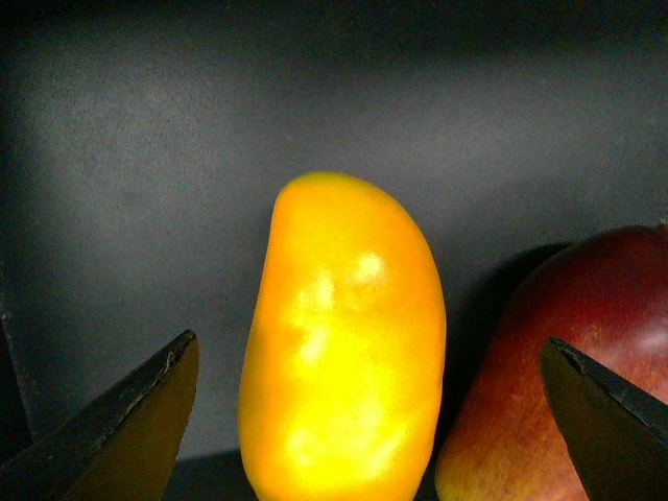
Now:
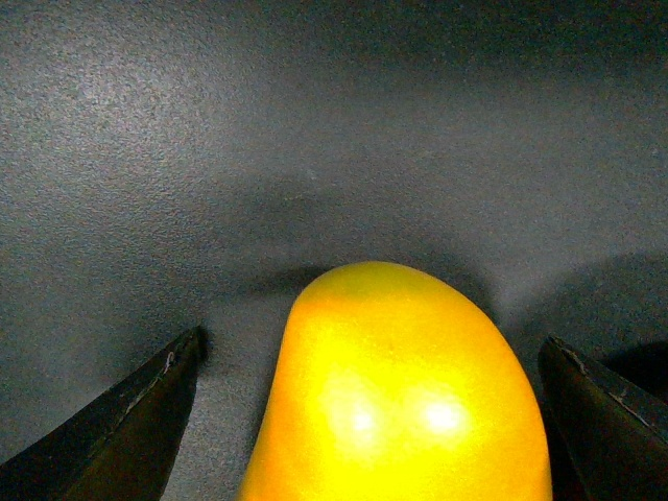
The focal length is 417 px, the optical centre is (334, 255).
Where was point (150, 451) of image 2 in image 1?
on the gripper
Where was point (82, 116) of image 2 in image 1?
[146, 106]
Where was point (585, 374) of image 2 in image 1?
on the gripper
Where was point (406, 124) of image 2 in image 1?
[348, 99]
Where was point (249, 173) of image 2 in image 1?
[250, 136]
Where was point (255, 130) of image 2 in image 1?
[252, 109]
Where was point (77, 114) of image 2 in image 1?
[143, 105]
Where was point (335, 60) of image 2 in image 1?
[299, 62]
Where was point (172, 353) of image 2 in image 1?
on the gripper
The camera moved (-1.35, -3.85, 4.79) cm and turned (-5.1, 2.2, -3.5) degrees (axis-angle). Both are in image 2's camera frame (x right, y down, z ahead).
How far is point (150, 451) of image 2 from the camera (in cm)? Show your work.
Same point in image 1: it moves with the camera, so can't triangulate
Depth by eye ≈ 7.9 cm
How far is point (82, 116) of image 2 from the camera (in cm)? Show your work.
Same point in image 1: (146, 106)
Lens distortion: small
Without the rotation = (146, 106) rotated by (5.1, -2.2, 3.5) degrees = (130, 47)
Disparity in y = 47 − 116 = -69 px
Pixels from centre = 47 − 255 = -208 px
Depth = (focal length × move down − pixels from centre × move ahead) ÷ disparity = (417 × (-3.85) − (-208) × 4.79) ÷ (-69) = (-1605.45 − (-996.32)) ÷ (-69) = -609.13 ÷ (-69) = 8.8 cm
